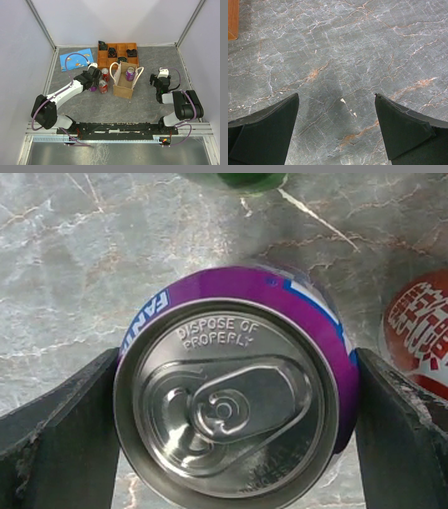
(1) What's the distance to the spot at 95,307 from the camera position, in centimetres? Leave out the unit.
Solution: 25.4
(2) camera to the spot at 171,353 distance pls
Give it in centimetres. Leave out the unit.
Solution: 11.8
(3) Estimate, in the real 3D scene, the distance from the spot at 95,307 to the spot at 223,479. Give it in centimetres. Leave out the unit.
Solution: 15.7
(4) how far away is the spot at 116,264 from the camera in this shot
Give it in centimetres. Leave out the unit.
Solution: 24.6
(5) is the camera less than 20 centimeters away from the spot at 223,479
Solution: Yes
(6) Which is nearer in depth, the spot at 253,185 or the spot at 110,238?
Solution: spot at 253,185
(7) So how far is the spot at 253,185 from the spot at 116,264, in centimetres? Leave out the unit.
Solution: 10.9
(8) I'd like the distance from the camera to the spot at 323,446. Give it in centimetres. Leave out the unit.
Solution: 11.7
